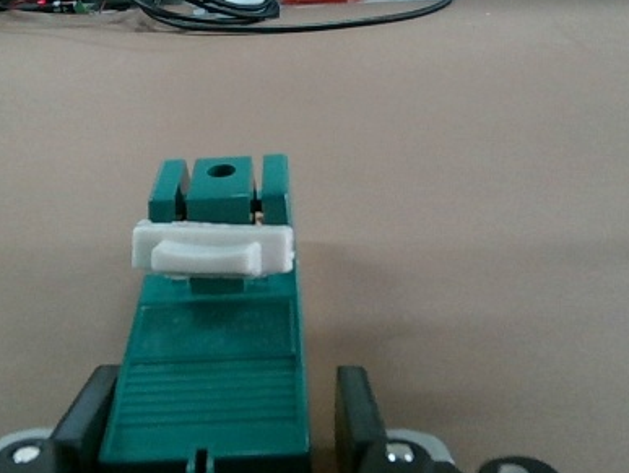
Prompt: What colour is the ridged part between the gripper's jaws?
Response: Teal green, with a white piece across it.

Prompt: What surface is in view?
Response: A plain brownish-beige surface.

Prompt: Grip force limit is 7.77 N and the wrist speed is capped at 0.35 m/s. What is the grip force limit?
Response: The grip force limit is 7.77 N.

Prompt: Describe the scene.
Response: A green plastic piece with a ridged face and a white bar across it sits between two dark gripper jaws at the bottom of the view. The surface around it is plain beige-brown and mostly empty. Black cables and part of something red are visible at the top edge.

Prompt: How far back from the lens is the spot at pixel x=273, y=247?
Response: 14.9 centimeters

